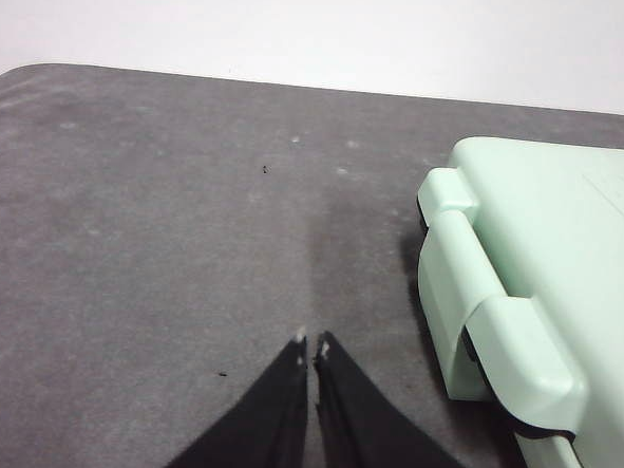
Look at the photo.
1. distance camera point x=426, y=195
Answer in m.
0.302 m
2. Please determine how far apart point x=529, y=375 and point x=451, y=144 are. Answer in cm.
42.3 cm
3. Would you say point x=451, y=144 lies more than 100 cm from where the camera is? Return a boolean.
false
